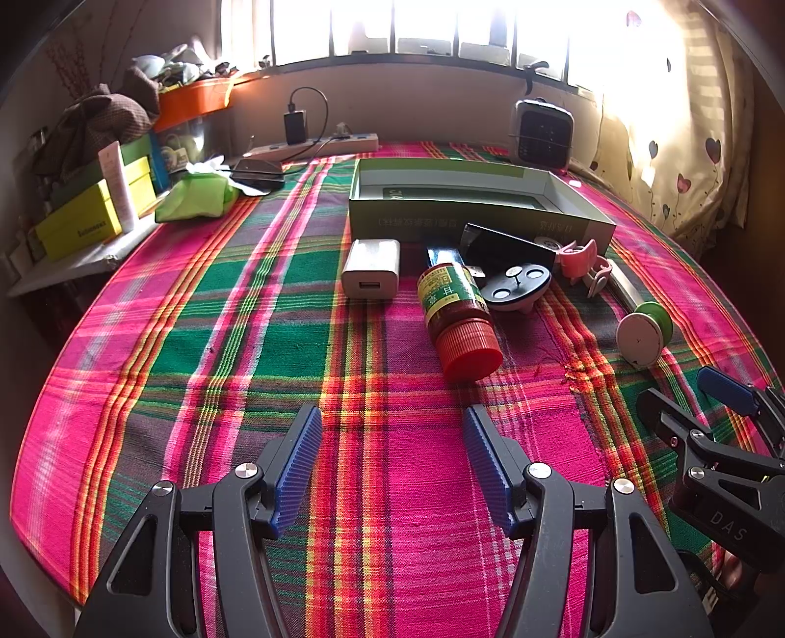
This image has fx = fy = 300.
Tell me if the white charger cube would slide into a 0.071 metres opening without touching the sides. Return JSON.
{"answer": true}
Which is at less depth: the power strip or the black-topped round gadget? Return JSON.
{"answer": "black-topped round gadget"}
how far is the power strip at (x=366, y=143) from the black-topped round gadget at (x=519, y=286) in real life
Measure in m. Return JSON.
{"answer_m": 0.454}
